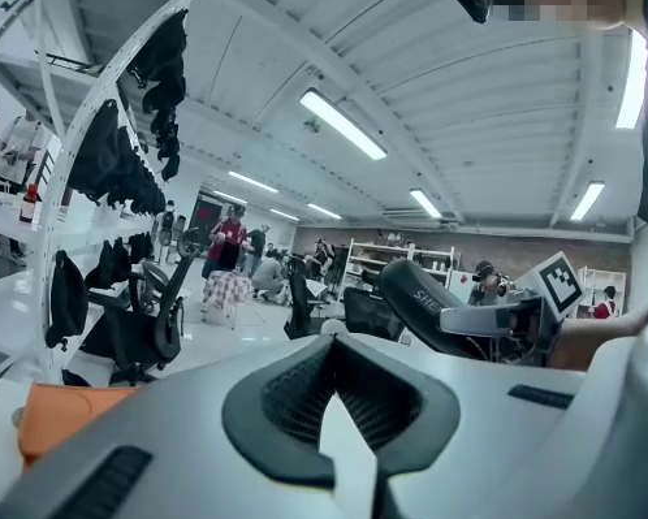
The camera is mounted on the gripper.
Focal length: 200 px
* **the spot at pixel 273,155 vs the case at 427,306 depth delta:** 309 cm.
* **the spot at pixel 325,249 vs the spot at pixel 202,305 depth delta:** 154 cm.
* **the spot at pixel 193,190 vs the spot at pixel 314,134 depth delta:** 168 cm.
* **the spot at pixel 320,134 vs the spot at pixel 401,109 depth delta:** 80 cm.
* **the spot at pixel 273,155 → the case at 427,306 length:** 382 cm.
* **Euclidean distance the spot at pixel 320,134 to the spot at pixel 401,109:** 121 cm.
